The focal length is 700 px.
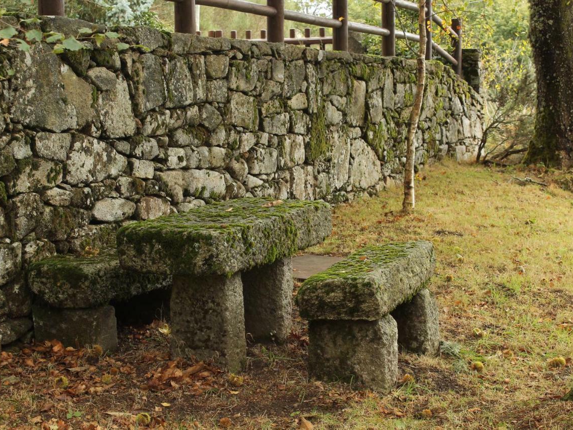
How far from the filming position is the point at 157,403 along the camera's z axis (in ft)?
12.3

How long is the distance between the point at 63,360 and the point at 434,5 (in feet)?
28.8

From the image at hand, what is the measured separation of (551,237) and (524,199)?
79.0 inches

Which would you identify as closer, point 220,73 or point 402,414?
point 402,414

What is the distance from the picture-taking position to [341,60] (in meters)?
8.67

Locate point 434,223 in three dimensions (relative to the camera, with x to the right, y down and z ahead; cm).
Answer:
(169, 9, 801)

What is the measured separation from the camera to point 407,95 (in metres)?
10.8

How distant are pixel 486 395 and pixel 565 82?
8.69 m

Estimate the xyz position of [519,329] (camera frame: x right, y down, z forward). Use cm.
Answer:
(168, 83, 505)

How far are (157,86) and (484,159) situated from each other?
8.65m

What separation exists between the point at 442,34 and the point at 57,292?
7.98 meters

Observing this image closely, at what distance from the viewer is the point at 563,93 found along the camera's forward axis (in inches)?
444

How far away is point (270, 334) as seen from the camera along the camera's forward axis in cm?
461

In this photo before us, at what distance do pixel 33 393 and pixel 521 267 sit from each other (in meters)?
4.48

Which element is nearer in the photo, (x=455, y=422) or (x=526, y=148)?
(x=455, y=422)

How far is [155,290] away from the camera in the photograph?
5.12 meters

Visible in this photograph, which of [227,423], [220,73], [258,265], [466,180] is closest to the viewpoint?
[227,423]

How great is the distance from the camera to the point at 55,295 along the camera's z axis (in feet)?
14.1

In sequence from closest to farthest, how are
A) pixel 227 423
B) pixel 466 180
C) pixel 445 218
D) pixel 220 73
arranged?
1. pixel 227 423
2. pixel 220 73
3. pixel 445 218
4. pixel 466 180

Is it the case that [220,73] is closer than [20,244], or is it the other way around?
[20,244]

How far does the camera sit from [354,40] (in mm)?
14113

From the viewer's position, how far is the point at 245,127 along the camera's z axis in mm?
6804

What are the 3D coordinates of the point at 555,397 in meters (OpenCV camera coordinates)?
(1.45, 0.99, 3.80)
